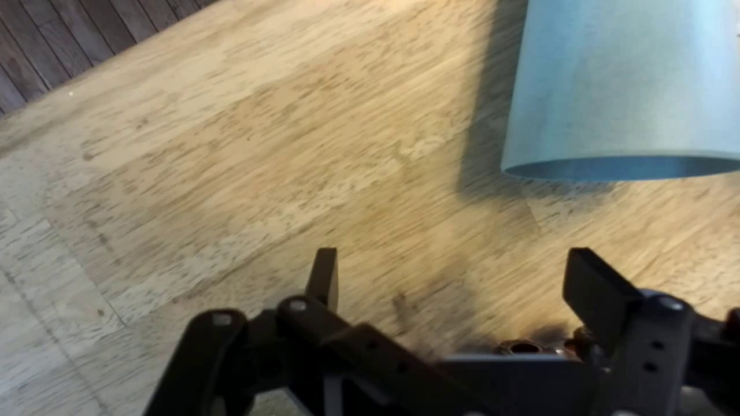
Of the cup at [624, 86] and point [243, 80], which lies nearer to the camera?
Answer: cup at [624, 86]
Please determine how far apart the cup at [624, 86] and point [507, 289] are. (Unit: mm)
Answer: 114
I'd like the distance from the camera to point [507, 289]. (Unit: mm)
Answer: 223
how far is it point [322, 18] to point [685, 234]
(Unit: mm)
Answer: 223
I'd like the distance from the camera to point [421, 32]. (Unit: mm)
Answer: 201
